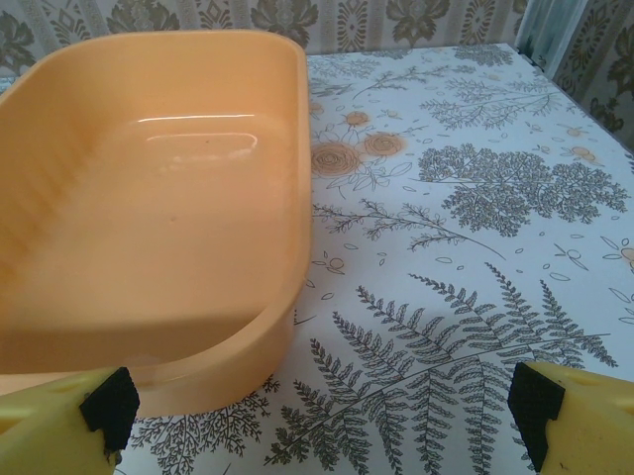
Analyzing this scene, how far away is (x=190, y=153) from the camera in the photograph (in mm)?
270

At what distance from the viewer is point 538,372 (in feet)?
0.274

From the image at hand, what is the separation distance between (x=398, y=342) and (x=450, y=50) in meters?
0.333

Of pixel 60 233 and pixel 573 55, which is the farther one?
pixel 573 55

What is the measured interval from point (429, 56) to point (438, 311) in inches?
11.58

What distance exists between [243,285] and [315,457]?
0.285 feet

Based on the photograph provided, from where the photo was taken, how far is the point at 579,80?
15.95 inches

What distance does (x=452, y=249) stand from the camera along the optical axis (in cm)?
21.6

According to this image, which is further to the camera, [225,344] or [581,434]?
[225,344]

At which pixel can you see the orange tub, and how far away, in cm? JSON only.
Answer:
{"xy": [150, 228], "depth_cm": 22.5}

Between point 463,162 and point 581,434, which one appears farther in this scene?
point 463,162

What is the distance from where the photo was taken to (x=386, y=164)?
26.7 centimetres

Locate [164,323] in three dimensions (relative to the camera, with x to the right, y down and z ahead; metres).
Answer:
(-0.074, 0.041, 0.185)

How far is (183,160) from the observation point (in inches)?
10.45

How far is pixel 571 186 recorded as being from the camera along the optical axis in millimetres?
251

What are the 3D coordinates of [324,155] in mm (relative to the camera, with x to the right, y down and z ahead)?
(3, -58, 275)

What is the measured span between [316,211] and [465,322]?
10.5cm

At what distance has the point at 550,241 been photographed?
0.219m
